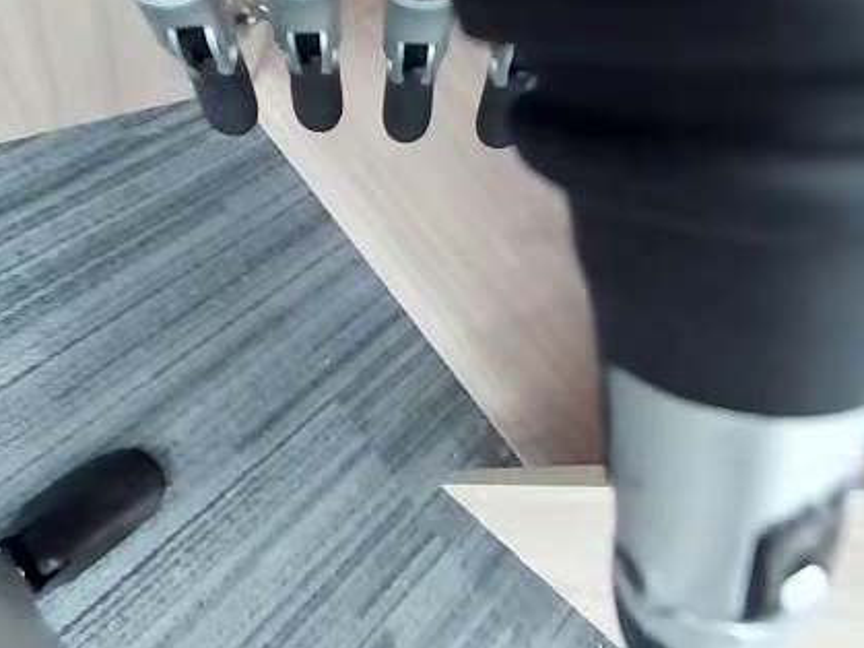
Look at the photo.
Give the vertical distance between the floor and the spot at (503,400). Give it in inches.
about 1.3 inches
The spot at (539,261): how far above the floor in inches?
about 2.4 inches
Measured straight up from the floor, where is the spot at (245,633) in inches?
about 0.0 inches
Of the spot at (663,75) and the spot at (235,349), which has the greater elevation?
the spot at (663,75)
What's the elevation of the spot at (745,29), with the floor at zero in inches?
about 21.9 inches
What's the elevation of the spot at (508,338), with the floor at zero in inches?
about 2.2 inches
